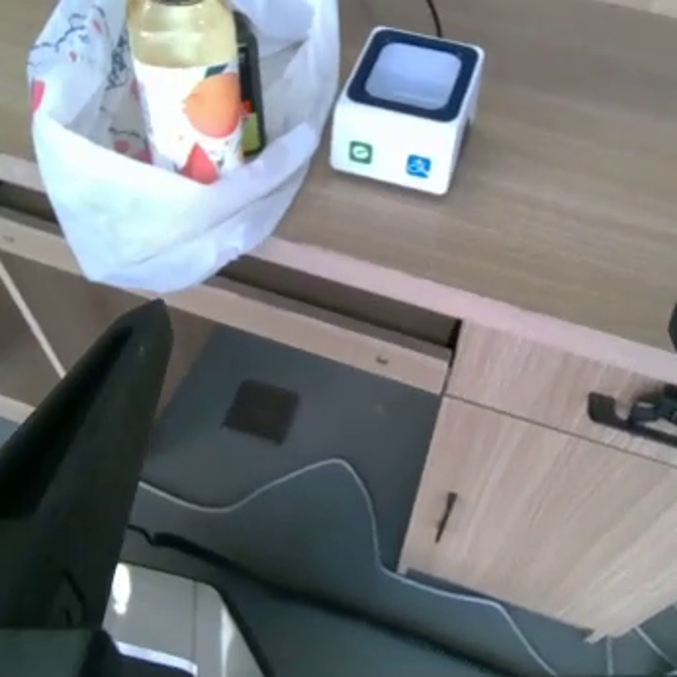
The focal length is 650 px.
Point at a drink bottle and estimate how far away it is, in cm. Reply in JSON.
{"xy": [179, 71], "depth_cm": 36.6}
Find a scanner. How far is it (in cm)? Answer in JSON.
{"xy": [409, 108], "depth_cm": 46.5}
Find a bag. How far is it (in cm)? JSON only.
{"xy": [167, 186], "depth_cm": 39.8}
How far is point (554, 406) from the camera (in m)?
0.53
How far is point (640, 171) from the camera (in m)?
0.53
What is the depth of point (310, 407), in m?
1.19
